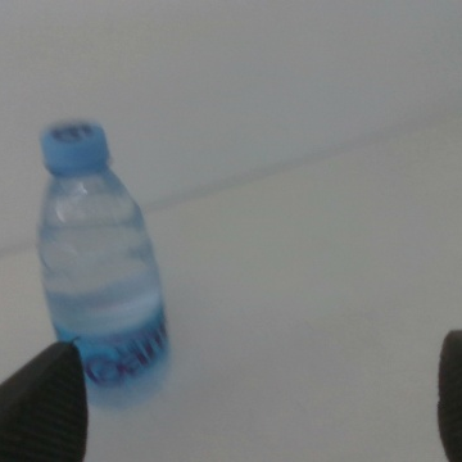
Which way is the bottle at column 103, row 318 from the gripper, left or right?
left
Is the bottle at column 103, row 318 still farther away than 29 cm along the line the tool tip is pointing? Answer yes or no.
no
